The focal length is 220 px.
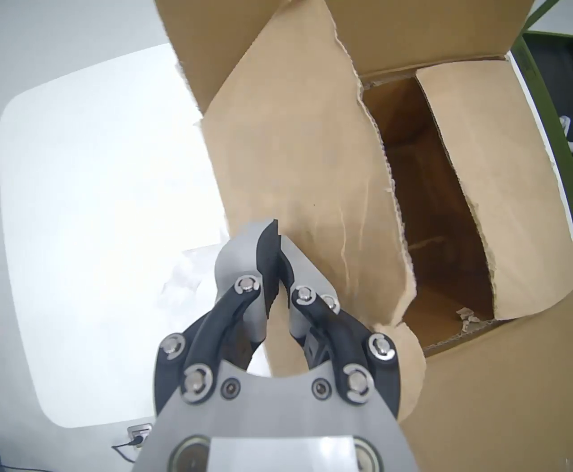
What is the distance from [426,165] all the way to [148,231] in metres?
0.445

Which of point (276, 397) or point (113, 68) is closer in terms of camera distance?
point (276, 397)

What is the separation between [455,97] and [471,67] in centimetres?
4.3

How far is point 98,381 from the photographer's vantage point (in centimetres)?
30.7

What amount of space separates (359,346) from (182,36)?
190mm

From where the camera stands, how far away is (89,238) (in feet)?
1.057

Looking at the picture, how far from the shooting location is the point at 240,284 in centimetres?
8.3

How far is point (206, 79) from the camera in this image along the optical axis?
0.150 meters

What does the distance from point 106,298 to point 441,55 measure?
0.507m

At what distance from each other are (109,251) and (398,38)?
0.433 m

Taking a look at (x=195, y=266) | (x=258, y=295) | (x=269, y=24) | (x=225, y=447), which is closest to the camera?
(x=225, y=447)

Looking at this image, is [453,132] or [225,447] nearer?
[225,447]

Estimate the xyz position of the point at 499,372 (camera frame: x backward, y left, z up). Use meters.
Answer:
(-0.145, -0.168, -0.103)

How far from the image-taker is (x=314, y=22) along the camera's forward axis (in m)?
0.115

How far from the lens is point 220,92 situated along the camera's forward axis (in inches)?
6.34

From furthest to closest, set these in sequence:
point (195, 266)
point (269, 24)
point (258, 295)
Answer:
point (195, 266), point (269, 24), point (258, 295)

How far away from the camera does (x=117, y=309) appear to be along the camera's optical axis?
0.316 meters

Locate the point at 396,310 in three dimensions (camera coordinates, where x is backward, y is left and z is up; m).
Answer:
(-0.094, -0.053, -0.033)

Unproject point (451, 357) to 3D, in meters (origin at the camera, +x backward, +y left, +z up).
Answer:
(-0.153, -0.132, -0.091)

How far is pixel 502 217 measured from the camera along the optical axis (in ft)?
0.552

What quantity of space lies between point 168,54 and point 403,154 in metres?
0.426

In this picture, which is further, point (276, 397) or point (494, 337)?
point (494, 337)

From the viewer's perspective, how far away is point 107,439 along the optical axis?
0.848 meters
